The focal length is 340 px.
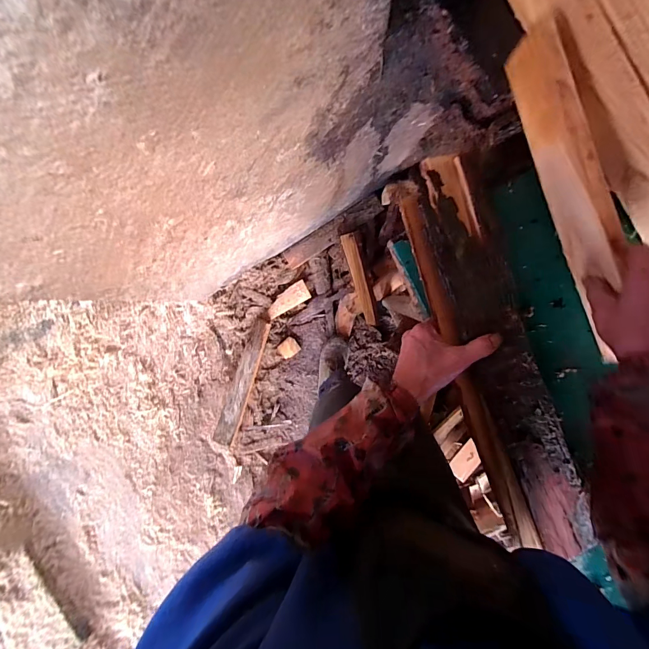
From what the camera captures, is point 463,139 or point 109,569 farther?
point 109,569

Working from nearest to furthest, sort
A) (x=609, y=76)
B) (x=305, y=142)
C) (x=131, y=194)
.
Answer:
(x=609, y=76) → (x=131, y=194) → (x=305, y=142)

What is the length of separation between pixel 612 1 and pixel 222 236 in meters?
0.71

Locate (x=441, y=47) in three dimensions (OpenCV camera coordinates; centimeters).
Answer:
(16.1, -37.8, 46.6)

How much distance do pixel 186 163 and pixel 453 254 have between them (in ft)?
1.23

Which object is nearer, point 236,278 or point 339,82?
point 339,82

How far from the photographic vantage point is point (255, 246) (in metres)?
1.02

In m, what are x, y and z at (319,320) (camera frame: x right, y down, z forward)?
(-0.019, -0.014, 1.326)

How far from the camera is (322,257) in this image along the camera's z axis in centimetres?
126.4

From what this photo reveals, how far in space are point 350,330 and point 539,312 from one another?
0.87 meters

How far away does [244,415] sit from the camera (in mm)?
1360

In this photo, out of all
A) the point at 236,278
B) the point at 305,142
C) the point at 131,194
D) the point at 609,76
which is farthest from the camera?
the point at 236,278

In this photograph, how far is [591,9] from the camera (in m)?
0.36

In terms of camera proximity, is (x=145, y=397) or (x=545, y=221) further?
(x=145, y=397)

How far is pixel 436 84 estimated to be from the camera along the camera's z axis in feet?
1.69

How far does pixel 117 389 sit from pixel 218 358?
0.47m

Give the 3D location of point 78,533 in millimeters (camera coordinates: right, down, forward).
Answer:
(-1071, 912, 1486)

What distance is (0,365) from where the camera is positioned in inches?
59.70

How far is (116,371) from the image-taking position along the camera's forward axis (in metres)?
1.44

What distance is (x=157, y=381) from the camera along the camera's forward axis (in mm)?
1419

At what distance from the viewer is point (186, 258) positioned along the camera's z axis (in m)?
0.80

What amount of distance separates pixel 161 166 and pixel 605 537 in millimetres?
665

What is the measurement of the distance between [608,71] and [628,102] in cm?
4.1
